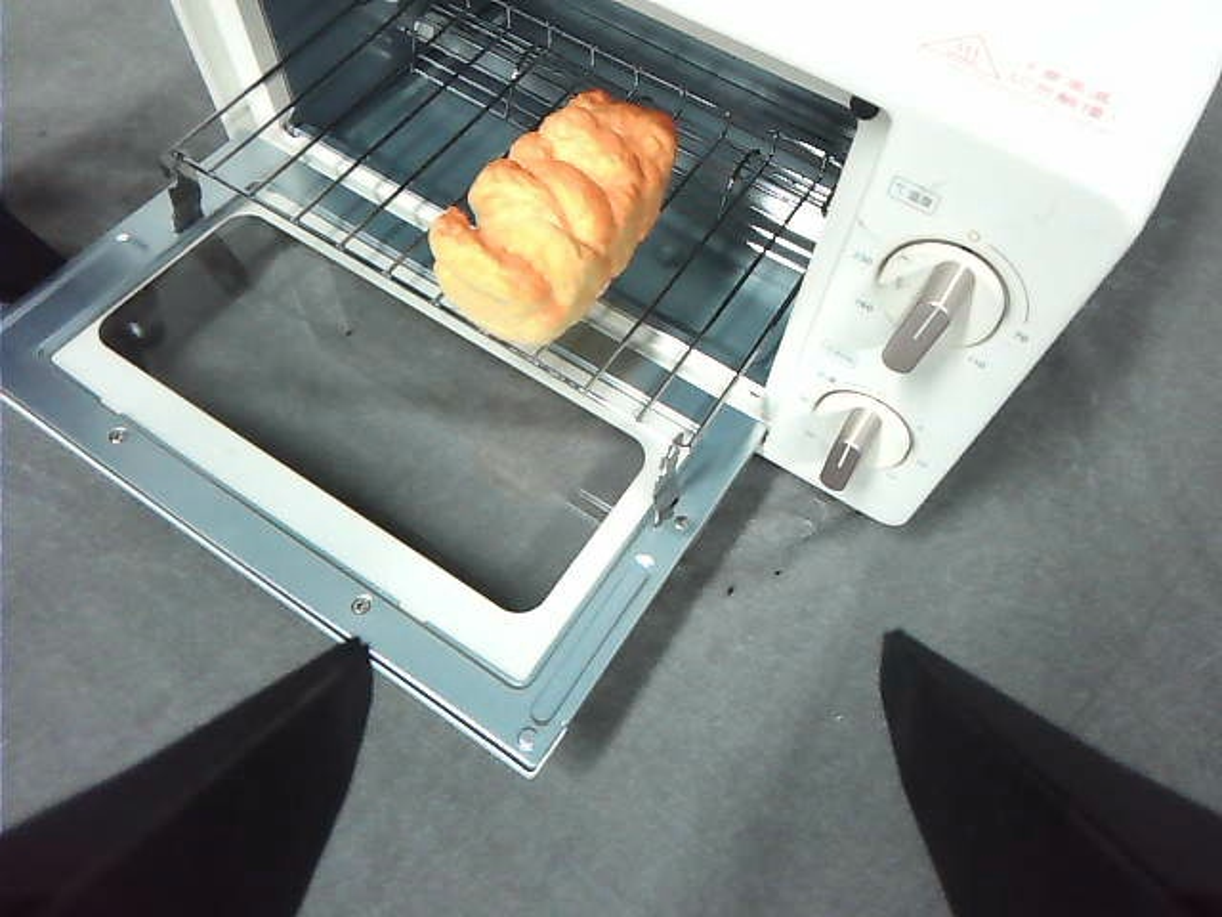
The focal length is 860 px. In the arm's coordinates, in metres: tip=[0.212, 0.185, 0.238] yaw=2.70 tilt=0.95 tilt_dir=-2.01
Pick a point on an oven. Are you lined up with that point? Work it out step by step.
Oven: at (1041, 134)
Going straight down, the gripper lands at: (623, 880)
Error right in the image ≈ 0.096 m
Error up in the image ≈ 0.133 m
Image right, in the arm's axes = (cos(yaw), sin(yaw)) = (cos(2.70), sin(2.70)) = (-0.904, 0.427)
Image up, in the arm's axes = (-sin(yaw), cos(yaw)) = (-0.427, -0.904)
Move = error right × image right + error up × image up = 0.096 × (-0.904, 0.427) + 0.133 × (-0.427, -0.904) = (-0.144, -0.079) m
Target = tip + move = (0.212, 0.185) + (-0.144, -0.079) = (0.068, 0.106) m
Length of the move = √((-0.144)² + (-0.079)²) = 0.164 m
Lined up (within 0.02 m)? 0.164 ≥ 0.02, so no
